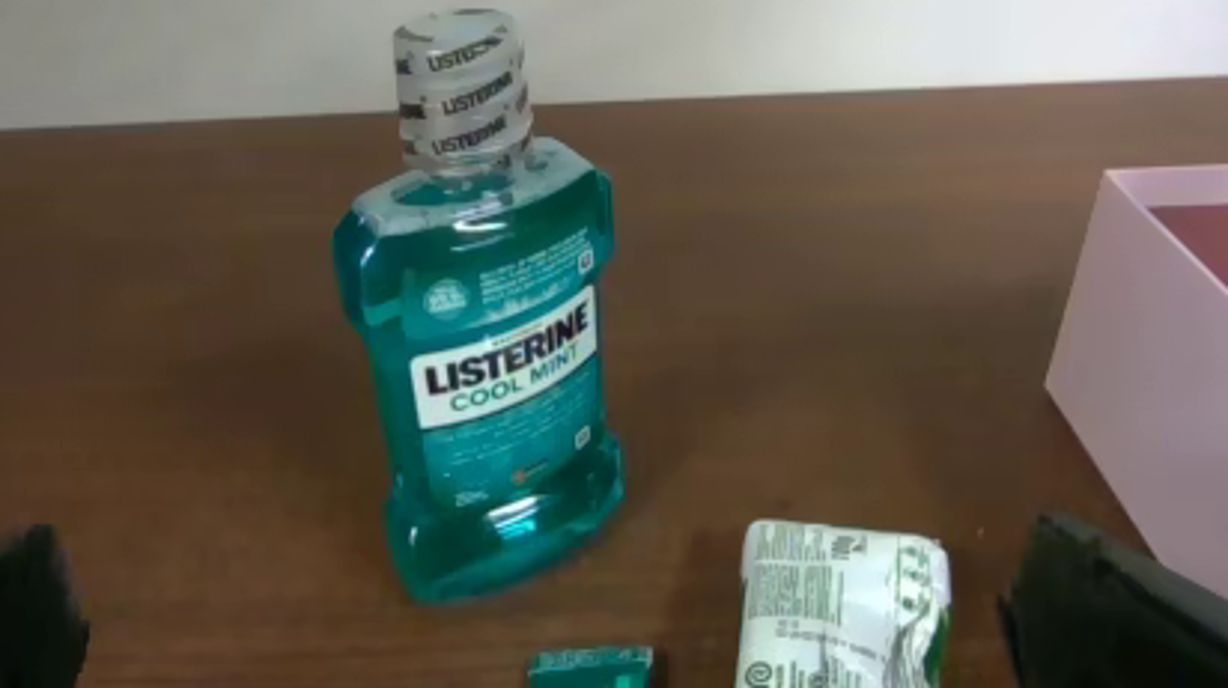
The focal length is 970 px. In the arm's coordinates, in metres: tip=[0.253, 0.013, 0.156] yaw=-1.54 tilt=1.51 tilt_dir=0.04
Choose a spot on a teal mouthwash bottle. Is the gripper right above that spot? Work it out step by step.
Teal mouthwash bottle: pixel (478, 236)
Where the gripper would land: below the image
Error right in the image ≈ -0.020 m
Error up in the image ≈ 0.140 m
Image right, in the arm's axes = (cos(yaw), sin(yaw)) = (cos(-1.54), sin(-1.54)) = (0.031, -1.000)
Image up, in the arm's axes = (-sin(yaw), cos(yaw)) = (1.000, 0.031)
Move = error right · image right + error up · image up = -0.020 · (0.031, -1.000) + 0.140 · (1.000, 0.031) = (0.139, 0.024) m
Target = tip + move = (0.253, 0.013) + (0.139, 0.024) = (0.392, 0.037) m
Distance to move = √(0.139² + 0.024²) = 0.141 m
Lined up (within 0.02 m)? 0.141 ≥ 0.02, so no
